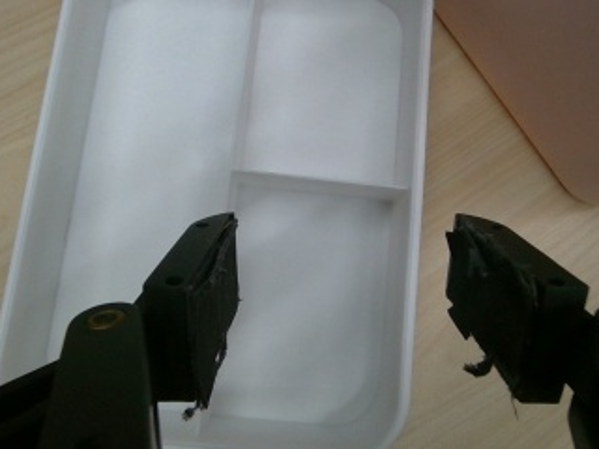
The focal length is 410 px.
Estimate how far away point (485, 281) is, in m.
0.088
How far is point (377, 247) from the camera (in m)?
0.188
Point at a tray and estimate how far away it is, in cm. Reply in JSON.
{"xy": [146, 141], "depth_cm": 19.1}
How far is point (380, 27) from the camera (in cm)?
20.4
